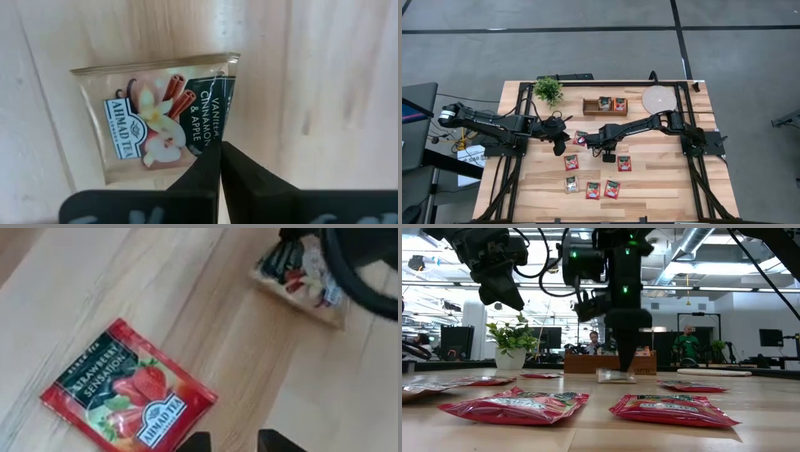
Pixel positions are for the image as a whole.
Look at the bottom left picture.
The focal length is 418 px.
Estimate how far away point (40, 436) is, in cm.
22.0
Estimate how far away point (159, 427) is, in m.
0.231
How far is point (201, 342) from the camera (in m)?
0.258
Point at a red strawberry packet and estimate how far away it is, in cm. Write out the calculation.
Location: (127, 398)
Endpoints: (94, 441), (163, 355)
Span in the image = √((163 − 94)² + (441 − 355)²) = 110 px
Physical span ≈ 6.4 cm
Distance from the camera = focal length × physical span ÷ span in the image = 418 × 6.4 ÷ 110 = 24.3 cm
